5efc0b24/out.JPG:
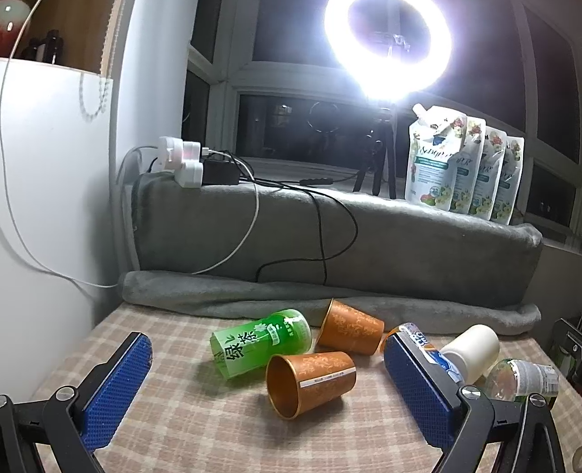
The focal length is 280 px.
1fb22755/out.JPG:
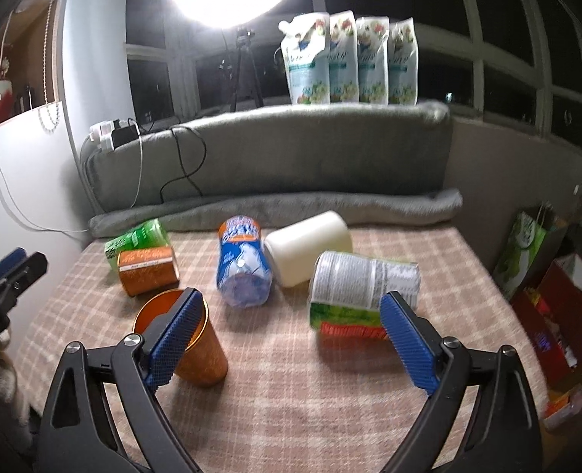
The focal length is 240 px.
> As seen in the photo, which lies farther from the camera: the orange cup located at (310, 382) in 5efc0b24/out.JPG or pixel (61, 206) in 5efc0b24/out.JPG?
That's pixel (61, 206) in 5efc0b24/out.JPG.
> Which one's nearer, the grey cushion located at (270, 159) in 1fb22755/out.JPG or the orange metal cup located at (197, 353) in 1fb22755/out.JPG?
The orange metal cup sits closer.
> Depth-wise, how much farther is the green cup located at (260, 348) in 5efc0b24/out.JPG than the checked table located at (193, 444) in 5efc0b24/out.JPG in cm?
Close to 9.7cm.
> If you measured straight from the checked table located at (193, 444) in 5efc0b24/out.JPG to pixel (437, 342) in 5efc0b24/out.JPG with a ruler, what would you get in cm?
~39.2cm
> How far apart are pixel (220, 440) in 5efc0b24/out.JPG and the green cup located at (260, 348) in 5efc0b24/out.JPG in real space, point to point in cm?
About 11.5cm apart.
